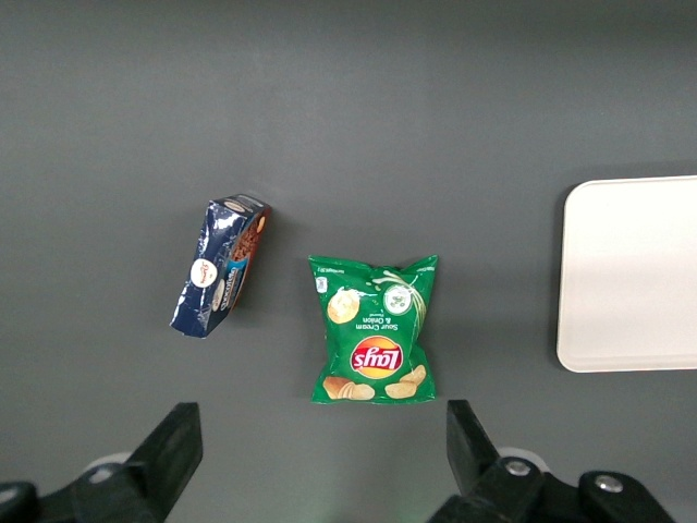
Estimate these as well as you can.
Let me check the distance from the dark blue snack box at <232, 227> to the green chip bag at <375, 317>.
Approx. 19.9 centimeters
